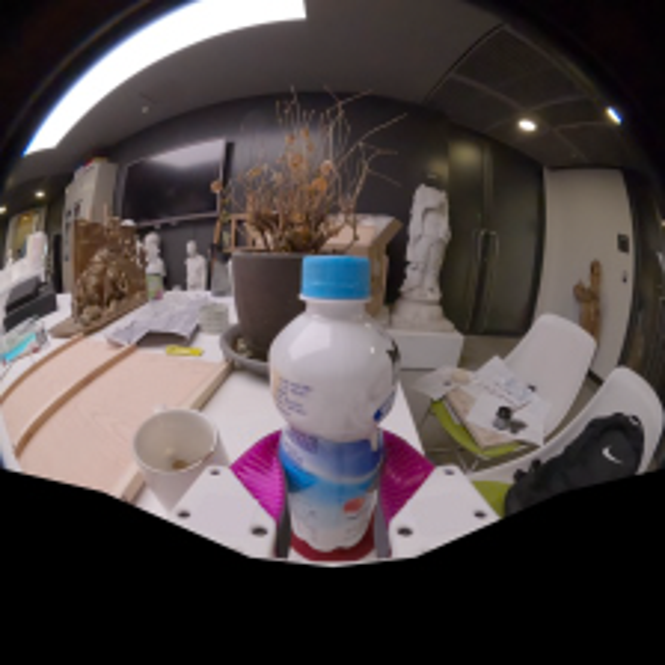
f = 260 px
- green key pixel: Not in this picture
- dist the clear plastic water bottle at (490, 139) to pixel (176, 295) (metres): Not in this picture
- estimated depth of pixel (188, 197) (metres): 2.14
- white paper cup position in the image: (176, 452)
